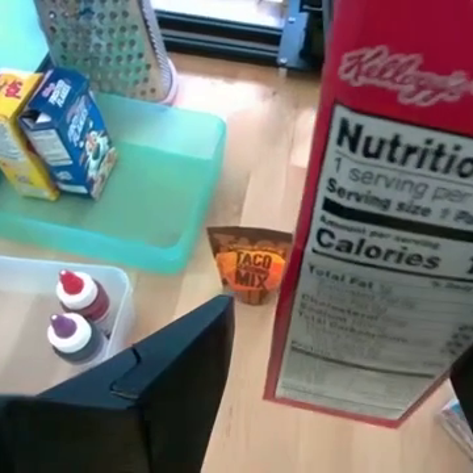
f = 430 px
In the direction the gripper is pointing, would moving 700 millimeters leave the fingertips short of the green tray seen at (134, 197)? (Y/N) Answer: N.
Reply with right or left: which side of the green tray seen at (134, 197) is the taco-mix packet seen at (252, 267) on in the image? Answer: right
